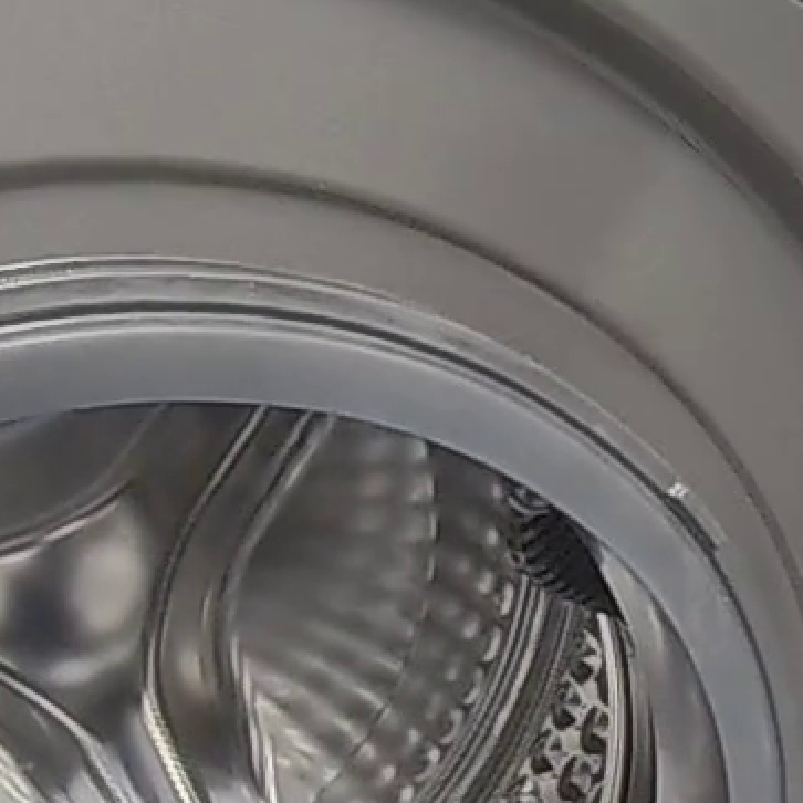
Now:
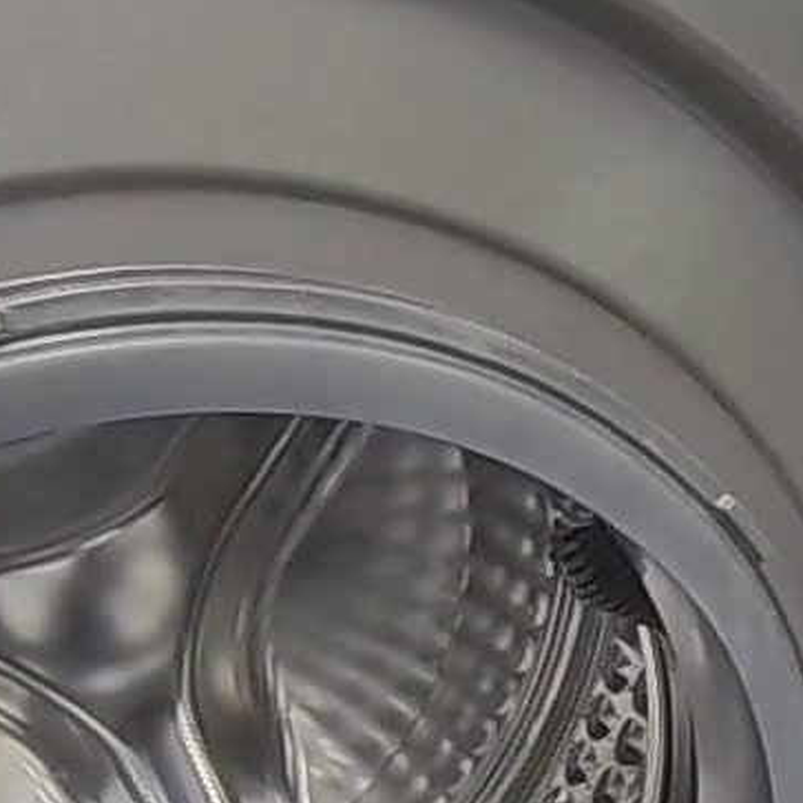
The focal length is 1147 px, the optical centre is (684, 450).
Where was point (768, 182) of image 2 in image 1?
[723, 173]
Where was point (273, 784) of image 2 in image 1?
[240, 775]
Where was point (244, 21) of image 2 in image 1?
[201, 13]
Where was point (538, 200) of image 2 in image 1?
[493, 191]
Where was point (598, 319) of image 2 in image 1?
[553, 309]
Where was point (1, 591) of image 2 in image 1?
out of view
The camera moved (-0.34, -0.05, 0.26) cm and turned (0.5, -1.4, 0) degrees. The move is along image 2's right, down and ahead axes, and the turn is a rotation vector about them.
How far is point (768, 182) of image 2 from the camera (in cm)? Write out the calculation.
In image 1: (723, 173)
Lens distortion: small
Without the rotation = (723, 173) rotated by (-0.5, 1.4, 0) degrees = (751, 183)
Parallax in x = 751 - 768 = -17 px
Pixels from centre = 751 - 684 = 67 px
Depth = (focal length · move right - pixels from centre · move ahead) / parallax = (1147 · (-0.34) - 67 · 0.26) / (-17) = (-389.98 - 17.42) / (-17) = -407.4 / (-17) = 24.0 cm
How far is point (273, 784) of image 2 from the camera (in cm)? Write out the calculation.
In image 1: (240, 775)
Lens distortion: too large to triangulate
Depth by eye ≈ 51.6 cm
